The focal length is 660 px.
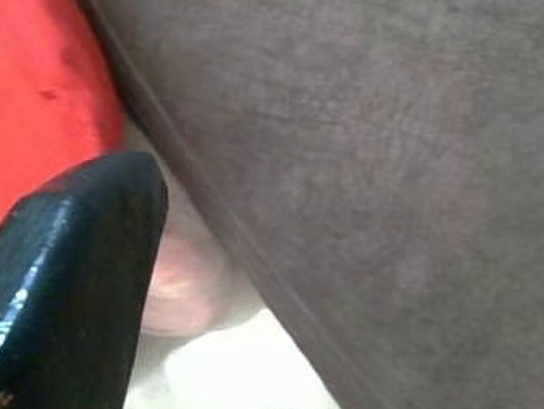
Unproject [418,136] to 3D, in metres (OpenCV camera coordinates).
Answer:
(0.056, -0.026, 0.245)

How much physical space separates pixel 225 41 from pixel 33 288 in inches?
8.58

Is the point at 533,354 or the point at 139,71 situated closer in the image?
the point at 533,354

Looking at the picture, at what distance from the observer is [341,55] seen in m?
0.25

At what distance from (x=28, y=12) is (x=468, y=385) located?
0.713 feet

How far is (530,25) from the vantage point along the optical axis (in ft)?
0.79

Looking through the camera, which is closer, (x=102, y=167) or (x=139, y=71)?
(x=102, y=167)

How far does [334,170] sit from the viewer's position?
0.26m

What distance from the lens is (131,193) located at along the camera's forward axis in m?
0.09

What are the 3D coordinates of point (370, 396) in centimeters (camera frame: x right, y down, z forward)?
(4.2, 8.1, 27.8)

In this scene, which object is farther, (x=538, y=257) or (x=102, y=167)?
(x=538, y=257)

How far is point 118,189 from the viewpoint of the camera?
8.3cm

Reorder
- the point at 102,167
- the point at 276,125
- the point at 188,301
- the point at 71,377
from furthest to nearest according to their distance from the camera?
the point at 188,301, the point at 276,125, the point at 102,167, the point at 71,377

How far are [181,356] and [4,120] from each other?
489 mm

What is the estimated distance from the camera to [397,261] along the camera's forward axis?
252mm

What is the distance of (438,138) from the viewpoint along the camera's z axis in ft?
0.80

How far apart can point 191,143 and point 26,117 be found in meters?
0.08

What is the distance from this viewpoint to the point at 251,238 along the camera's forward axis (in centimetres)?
28.9

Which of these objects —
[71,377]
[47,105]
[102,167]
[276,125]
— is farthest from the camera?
[276,125]

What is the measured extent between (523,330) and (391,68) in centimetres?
10.9

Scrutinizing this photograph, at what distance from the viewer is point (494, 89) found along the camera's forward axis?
240mm

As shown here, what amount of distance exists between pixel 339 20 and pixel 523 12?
2.81 inches

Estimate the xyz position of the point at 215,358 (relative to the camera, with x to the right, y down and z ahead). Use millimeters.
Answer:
(-57, 157, 678)
